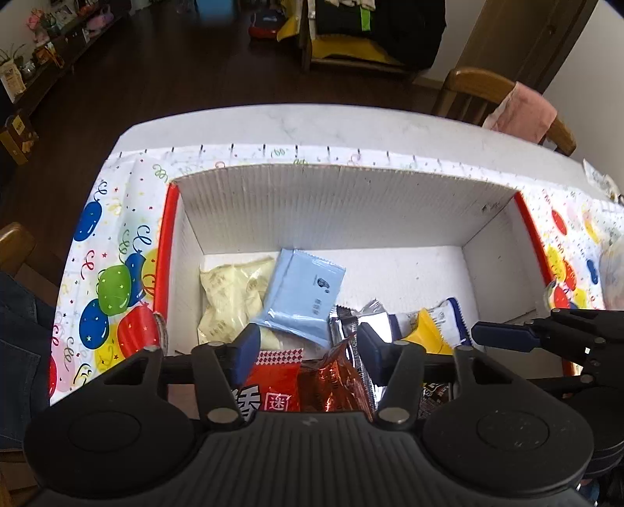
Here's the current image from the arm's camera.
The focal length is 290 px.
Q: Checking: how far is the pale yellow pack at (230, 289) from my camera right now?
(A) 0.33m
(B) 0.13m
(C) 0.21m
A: C
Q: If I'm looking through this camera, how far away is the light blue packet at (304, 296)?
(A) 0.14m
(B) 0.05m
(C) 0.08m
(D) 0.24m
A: D
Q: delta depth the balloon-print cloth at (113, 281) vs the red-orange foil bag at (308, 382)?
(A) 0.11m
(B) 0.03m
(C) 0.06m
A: C
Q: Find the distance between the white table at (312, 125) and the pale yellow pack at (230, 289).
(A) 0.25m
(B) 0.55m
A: A
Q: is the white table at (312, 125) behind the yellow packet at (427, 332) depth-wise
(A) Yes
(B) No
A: A
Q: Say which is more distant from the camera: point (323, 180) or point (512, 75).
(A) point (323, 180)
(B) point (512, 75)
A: B
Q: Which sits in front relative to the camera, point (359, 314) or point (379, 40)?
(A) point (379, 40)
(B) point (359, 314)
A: B
